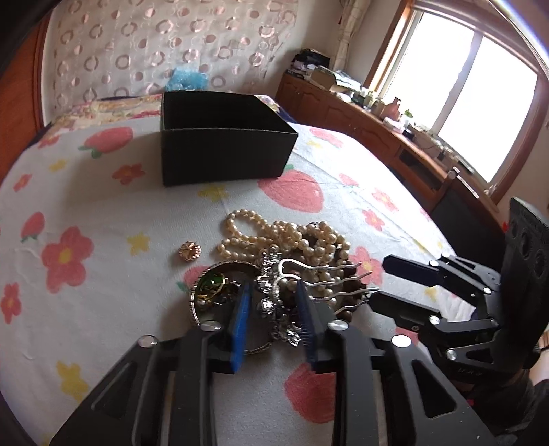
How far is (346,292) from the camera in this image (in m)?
0.144

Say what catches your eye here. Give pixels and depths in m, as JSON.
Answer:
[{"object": "silver rhinestone brooch", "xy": [269, 292], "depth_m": 0.114}, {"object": "open black cardboard box", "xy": [223, 137], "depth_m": 0.158}, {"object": "strawberry-print bedsheet", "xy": [103, 213], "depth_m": 0.132}, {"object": "wavy silver hair fork", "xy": [327, 282], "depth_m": 0.148}]

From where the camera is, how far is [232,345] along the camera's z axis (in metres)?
0.070

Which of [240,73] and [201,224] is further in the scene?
[240,73]

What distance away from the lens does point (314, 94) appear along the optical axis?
5.046 feet

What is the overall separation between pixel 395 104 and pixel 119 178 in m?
1.736

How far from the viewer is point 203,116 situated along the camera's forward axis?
0.233m

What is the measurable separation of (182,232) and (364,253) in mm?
168

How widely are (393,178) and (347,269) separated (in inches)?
12.26

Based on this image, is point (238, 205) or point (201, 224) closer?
point (201, 224)

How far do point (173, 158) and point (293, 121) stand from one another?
1238 millimetres

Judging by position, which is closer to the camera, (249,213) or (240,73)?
(249,213)

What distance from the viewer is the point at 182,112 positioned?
215 millimetres

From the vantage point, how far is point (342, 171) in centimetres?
29.7

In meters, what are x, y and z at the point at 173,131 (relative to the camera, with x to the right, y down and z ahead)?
(-0.075, -0.076, 0.132)

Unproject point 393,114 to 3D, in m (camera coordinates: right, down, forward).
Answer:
(0.900, -0.899, 1.219)

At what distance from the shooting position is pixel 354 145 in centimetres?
41.2

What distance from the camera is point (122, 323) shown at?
0.093 m
